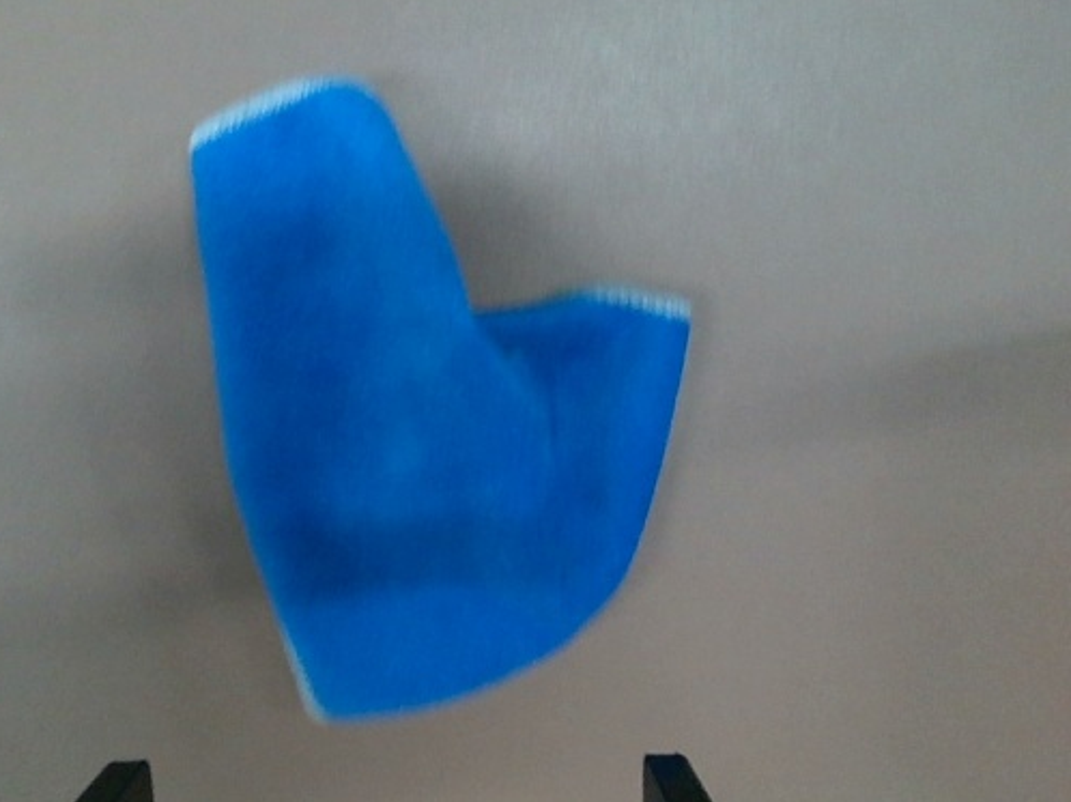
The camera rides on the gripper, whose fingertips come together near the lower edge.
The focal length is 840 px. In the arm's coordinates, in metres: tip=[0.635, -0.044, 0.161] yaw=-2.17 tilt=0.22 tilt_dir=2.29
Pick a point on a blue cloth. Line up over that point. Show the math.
Blue cloth: at (444, 463)
Spot straight below the gripper: (442, 511)
Gap right in the picture ≈ 0.001 m
Gap up in the picture ≈ 0.018 m
Picture right, in the arm's axes = (cos(yaw), sin(yaw)) = (cos(-2.17), sin(-2.17)) = (-0.564, -0.826)
Picture up, in the arm's axes = (-sin(yaw), cos(yaw)) = (0.826, -0.564)
Move = gap right × picture right + gap up × picture up = 0.001 × (-0.564, -0.826) + 0.018 × (0.826, -0.564) = (0.014, -0.011) m
Target = tip + move = (0.635, -0.044) + (0.014, -0.011) = (0.649, -0.055) m
Distance to move = √(0.014² + (-0.011)²) = 0.018 m
Lined up already (within 0.02 m)? 0.018 < 0.02, so yes
